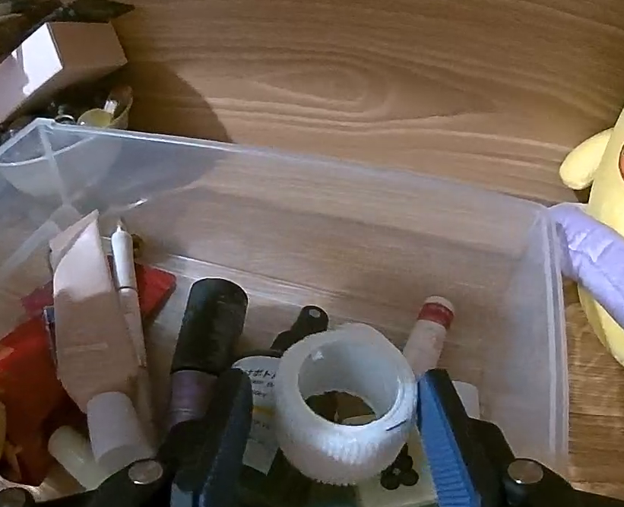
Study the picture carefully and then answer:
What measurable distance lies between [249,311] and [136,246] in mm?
77

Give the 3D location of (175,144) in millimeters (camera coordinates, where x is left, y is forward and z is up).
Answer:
(60, 196, 48)

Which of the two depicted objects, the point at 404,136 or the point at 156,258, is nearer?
the point at 156,258

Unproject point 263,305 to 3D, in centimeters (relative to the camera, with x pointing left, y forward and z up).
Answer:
(2.4, 22.6, -2.5)

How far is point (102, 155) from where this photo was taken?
21.5 cm

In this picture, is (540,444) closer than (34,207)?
Yes

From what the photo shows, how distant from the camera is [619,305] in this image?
0.451ft

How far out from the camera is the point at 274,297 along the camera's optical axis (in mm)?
230

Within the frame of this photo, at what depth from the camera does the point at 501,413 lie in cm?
15.0

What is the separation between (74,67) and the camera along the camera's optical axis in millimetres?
237

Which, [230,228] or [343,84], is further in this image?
[343,84]

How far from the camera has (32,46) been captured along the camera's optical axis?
22.4 cm

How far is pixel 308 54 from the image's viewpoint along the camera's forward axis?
267 mm

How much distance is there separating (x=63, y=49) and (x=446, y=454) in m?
0.276

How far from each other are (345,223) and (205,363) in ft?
0.269

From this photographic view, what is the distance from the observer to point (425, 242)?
0.193m

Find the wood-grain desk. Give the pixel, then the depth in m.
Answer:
(378, 14), 0.240 m

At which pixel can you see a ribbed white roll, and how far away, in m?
(346,410), 0.138 m

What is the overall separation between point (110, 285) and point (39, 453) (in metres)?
0.083

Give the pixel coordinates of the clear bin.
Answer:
(555, 311)
